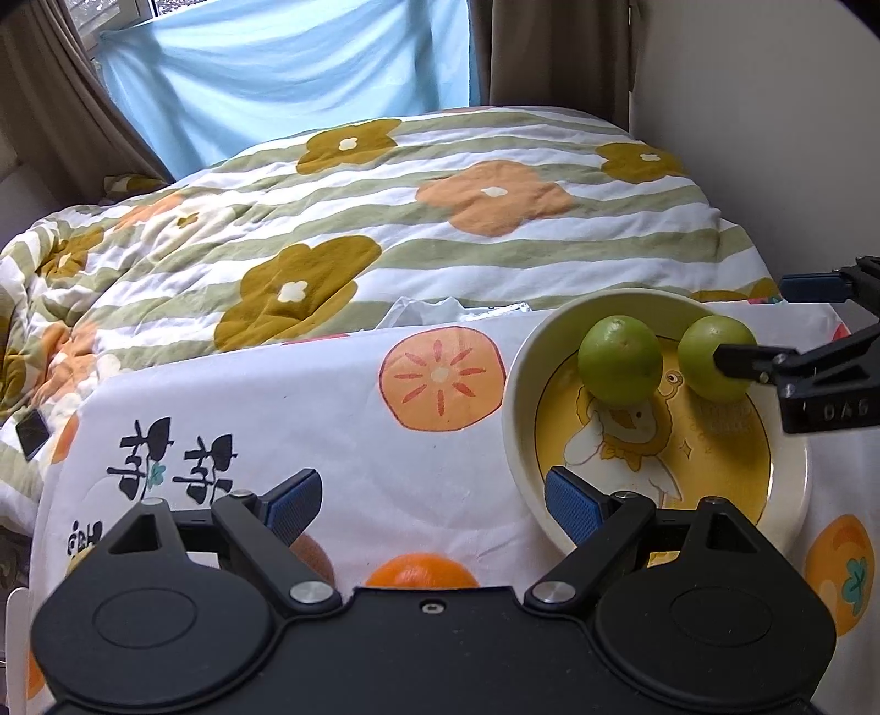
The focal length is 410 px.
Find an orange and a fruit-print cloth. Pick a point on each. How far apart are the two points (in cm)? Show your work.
Orange: at (441, 378), depth ~ 27.0 cm
Fruit-print cloth: at (395, 416), depth ~ 25.8 cm
Offset across the image ~ 3.7 cm
Depth offset = 27.0 - 25.8 = 1.2 cm
Distance = sqrt(offset across the image**2 + depth offset**2) = sqrt(3.7**2 + 1.2**2) = 3.9 cm
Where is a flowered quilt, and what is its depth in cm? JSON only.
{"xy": [301, 237], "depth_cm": 71.2}
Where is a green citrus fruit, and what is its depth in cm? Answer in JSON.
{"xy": [619, 356], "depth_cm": 21.0}
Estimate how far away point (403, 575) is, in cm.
16.3
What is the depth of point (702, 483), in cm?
20.1
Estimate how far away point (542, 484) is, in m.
0.206
